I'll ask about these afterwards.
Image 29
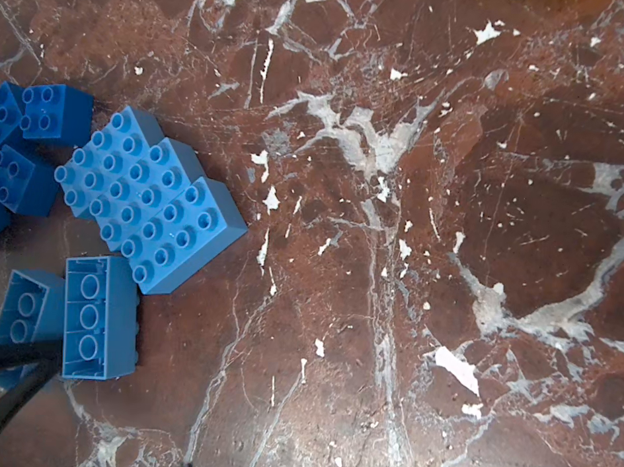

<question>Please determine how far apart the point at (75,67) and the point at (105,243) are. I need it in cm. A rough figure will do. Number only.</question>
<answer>12</answer>
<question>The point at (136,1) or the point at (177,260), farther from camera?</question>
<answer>point at (136,1)</answer>
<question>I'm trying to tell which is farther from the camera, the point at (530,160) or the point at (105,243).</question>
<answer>point at (105,243)</answer>
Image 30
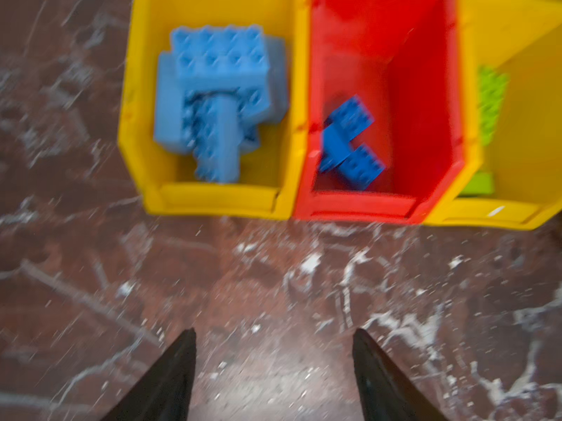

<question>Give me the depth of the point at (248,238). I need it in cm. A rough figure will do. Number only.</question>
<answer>23</answer>
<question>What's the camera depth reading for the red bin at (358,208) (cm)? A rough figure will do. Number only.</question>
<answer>21</answer>
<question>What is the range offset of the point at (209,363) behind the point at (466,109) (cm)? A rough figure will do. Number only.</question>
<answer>3</answer>
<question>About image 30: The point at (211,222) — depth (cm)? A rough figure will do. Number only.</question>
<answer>23</answer>
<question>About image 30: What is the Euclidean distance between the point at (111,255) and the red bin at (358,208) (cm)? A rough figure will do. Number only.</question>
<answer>23</answer>
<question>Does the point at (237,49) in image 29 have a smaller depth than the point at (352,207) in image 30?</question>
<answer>no</answer>
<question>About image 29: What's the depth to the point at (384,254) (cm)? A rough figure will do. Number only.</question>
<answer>23</answer>
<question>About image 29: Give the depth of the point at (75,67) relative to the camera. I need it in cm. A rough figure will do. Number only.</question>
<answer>34</answer>
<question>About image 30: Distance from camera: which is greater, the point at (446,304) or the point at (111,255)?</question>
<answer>point at (446,304)</answer>
